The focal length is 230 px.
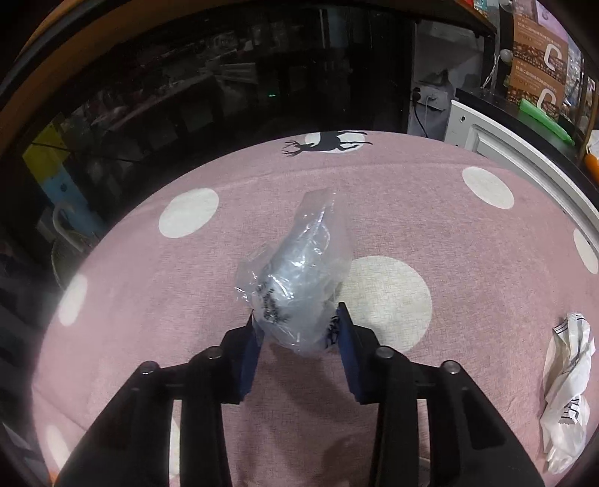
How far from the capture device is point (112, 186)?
63.2cm

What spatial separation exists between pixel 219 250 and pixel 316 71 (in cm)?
100.8

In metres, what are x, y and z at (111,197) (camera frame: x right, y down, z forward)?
(-0.728, -0.209, 0.647)

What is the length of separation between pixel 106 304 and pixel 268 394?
17.8 centimetres

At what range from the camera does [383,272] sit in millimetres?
148

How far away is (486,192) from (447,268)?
127 mm

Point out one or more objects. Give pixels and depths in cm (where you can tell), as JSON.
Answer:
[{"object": "pink cloth", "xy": [449, 225], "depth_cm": 16.4}, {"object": "crumpled clear bag", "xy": [299, 277]}]

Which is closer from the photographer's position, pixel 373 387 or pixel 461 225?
pixel 373 387

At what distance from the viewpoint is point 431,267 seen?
145 millimetres

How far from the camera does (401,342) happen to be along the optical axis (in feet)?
0.393

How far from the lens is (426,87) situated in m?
0.668

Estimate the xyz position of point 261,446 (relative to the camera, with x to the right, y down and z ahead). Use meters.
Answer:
(-0.021, 0.108, 0.092)

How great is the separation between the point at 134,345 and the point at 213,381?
0.126 m

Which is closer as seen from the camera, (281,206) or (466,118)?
(281,206)

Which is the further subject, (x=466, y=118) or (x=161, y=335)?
(x=466, y=118)

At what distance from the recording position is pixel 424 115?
0.757m

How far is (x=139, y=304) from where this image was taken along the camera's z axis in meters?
0.155

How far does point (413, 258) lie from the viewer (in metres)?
0.151
